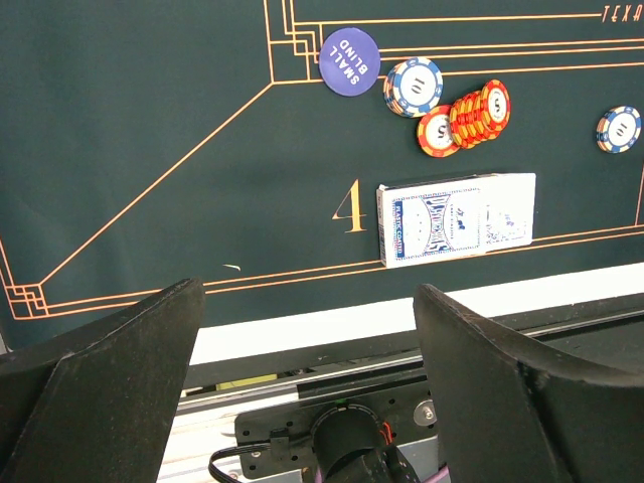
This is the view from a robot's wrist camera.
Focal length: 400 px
Order pixel column 453, row 383 and pixel column 354, row 289 by distance to the camera: which is closest?
Pixel column 453, row 383.

Looking from the camera, how much further away is pixel column 310, row 28 than pixel column 536, row 456? Roughly is fine.
22 cm.

If I'm looking through this camera, how far away is pixel column 231, row 212? Roughly is fine.
31 cm.

Find the distance between pixel column 387, row 49 and pixel column 354, row 289. Roughly is fine.
20 cm.

Range to pixel column 387, row 49? Roughly is fine.
30 cm.

Any idea how far pixel column 310, row 28 is from pixel column 231, row 212? Roughly is fine.
15 cm.

Could you estimate how far pixel column 575, row 277 is from the camera? Roughly is fine.
40 cm.

